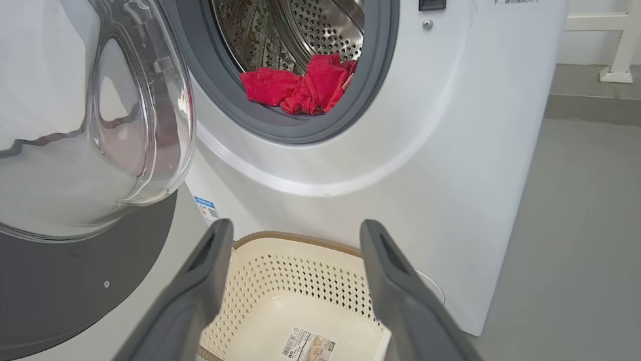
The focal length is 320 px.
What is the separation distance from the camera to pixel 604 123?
98.1 cm

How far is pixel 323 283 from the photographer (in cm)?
58.9

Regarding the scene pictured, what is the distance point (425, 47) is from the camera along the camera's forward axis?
326 mm

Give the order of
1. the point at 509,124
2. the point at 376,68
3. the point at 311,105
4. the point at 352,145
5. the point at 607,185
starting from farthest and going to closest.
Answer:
the point at 607,185, the point at 311,105, the point at 352,145, the point at 376,68, the point at 509,124

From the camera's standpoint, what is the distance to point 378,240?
0.094m

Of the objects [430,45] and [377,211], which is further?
[377,211]

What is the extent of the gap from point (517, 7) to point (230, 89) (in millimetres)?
414

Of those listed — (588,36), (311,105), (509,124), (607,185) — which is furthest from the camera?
(588,36)

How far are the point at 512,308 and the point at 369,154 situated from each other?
1.261 feet

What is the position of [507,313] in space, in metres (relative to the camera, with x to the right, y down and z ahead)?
(0.311, 0.223, 0.553)

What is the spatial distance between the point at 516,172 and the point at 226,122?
422 mm

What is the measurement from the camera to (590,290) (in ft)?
1.857

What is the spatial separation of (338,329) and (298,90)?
0.418 meters

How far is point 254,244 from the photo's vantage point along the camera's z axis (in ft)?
1.909

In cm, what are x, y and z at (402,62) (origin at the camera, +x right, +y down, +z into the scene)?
(8.2, -11.9, 34.6)

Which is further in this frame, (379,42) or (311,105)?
(311,105)

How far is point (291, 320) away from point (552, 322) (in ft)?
1.419

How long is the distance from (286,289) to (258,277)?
0.210 feet

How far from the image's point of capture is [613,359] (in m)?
0.470

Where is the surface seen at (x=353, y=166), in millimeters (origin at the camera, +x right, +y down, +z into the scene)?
(44, -18, 453)

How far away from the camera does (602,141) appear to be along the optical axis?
0.919 meters

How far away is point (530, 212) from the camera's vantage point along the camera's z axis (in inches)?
28.83
